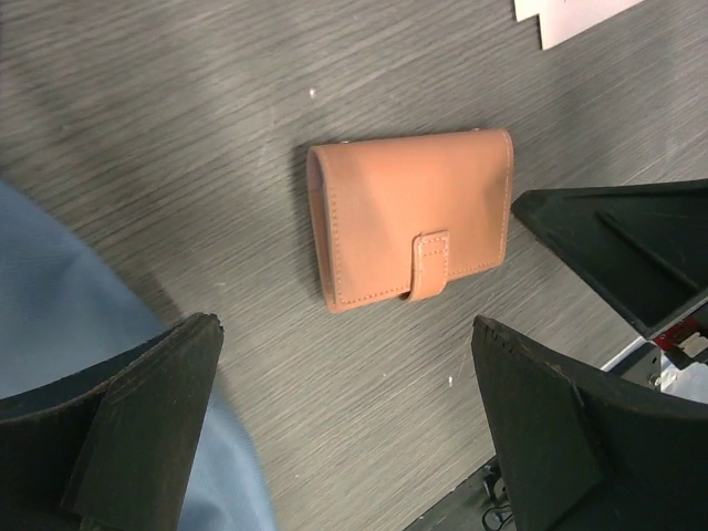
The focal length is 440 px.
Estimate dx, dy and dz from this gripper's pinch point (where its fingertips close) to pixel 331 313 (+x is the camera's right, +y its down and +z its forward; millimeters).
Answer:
(-9, 5, 73)

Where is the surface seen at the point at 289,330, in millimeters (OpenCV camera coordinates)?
(-32, 31, 214)

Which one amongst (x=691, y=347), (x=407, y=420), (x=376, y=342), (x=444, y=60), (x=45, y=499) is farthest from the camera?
(x=407, y=420)

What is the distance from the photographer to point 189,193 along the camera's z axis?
174 millimetres

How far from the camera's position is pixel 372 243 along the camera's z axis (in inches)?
7.60

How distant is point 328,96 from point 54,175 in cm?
10.9

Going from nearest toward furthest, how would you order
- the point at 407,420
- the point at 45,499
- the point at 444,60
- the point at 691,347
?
1. the point at 45,499
2. the point at 691,347
3. the point at 444,60
4. the point at 407,420

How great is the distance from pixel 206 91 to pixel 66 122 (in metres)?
0.049

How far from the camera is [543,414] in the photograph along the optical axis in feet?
0.306

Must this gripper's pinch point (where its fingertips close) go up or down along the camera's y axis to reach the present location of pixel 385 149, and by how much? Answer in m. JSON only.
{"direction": "up", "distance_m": 0.069}

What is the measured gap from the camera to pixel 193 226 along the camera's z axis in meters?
0.179

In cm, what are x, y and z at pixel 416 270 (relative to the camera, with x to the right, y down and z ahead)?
(2.9, 0.1, 20.7)

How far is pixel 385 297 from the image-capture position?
0.678 feet

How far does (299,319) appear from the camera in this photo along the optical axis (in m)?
0.215

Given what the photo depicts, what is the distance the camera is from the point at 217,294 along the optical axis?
0.630 feet

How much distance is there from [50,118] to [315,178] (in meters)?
0.097

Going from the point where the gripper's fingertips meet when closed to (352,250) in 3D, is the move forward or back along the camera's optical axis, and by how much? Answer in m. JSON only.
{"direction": "forward", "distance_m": 0.041}

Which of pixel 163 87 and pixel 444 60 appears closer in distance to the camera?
pixel 163 87

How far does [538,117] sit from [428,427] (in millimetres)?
202

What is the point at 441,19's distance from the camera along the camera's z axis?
0.200 meters

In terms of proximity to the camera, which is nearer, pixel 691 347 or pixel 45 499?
pixel 45 499

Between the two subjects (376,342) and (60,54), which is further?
(376,342)

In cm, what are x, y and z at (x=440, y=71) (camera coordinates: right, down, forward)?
(4.1, -9.5, 20.8)

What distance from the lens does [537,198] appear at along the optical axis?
0.192m

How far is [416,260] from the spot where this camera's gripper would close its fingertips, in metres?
0.068

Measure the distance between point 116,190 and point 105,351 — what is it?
6.1 centimetres

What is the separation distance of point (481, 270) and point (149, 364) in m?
0.179
